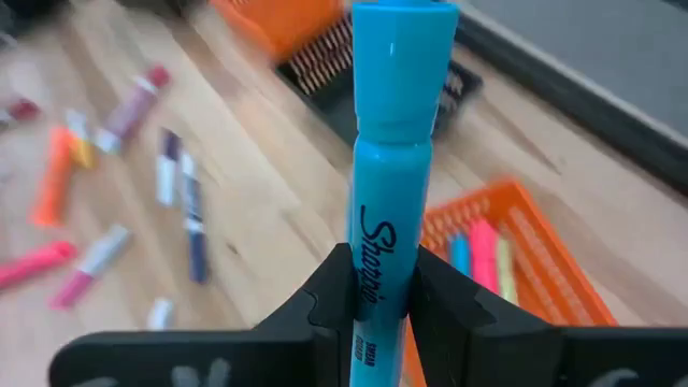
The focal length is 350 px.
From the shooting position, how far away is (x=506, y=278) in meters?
0.24

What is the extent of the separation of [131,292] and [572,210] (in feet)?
1.24

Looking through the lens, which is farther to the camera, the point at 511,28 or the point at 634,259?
the point at 511,28

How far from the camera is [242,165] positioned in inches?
13.65

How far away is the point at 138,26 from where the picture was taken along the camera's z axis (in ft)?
1.56

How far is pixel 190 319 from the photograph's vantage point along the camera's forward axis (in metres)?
0.29

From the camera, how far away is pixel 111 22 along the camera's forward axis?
49.3 centimetres

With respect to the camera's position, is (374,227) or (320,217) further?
(320,217)

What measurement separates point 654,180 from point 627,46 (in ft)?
0.46

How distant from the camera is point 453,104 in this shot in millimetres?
307

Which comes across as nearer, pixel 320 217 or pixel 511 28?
pixel 320 217

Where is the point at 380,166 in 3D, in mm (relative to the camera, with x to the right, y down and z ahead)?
(7, -6, 69)

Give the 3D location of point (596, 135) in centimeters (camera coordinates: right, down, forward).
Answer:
(21.1, -5.0, 29.1)

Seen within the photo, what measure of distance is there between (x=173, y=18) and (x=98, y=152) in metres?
0.21

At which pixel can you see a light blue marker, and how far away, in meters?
(392,128), 0.065 meters

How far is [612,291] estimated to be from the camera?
242mm

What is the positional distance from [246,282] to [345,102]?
19.6cm

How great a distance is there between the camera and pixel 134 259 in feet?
1.06
